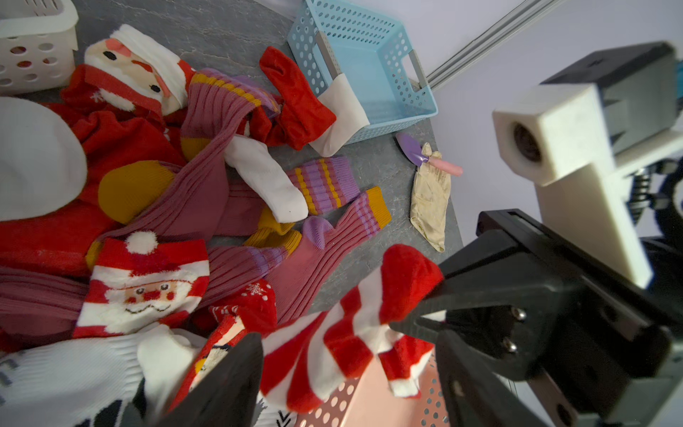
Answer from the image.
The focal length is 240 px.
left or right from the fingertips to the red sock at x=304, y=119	left
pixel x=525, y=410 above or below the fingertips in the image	below
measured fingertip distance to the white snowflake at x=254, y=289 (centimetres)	17.5
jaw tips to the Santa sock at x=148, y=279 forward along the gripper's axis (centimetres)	9.1
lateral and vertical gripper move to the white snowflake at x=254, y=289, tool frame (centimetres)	9.1 left and 8.9 down
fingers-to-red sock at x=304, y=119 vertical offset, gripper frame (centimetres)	4.5 up
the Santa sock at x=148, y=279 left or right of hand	left
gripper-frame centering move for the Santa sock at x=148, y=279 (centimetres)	16.3 left and 4.9 down
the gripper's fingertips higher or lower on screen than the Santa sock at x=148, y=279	lower
